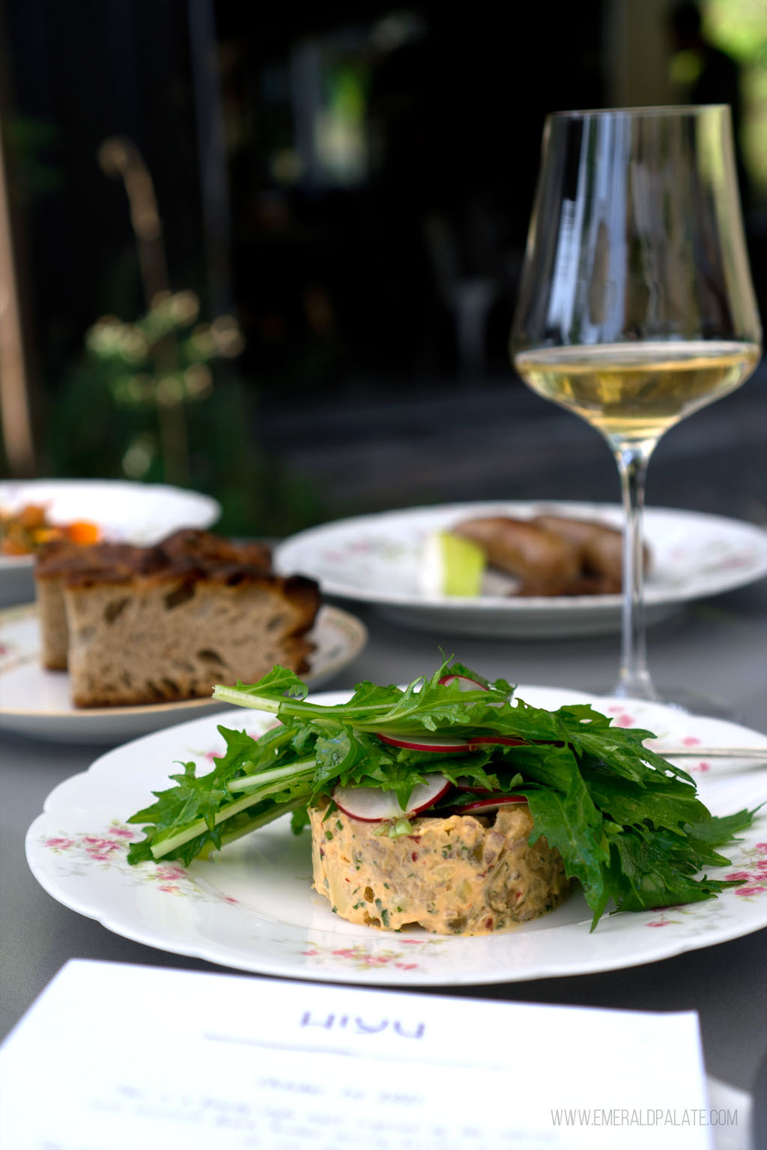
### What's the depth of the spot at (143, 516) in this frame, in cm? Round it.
106 centimeters

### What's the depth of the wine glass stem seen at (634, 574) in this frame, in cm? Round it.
75 centimeters

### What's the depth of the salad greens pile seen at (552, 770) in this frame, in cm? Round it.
56 centimeters

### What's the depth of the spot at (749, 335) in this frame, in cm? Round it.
75 centimeters

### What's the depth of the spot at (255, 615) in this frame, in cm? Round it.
79 centimeters

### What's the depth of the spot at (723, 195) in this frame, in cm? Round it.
73 centimeters

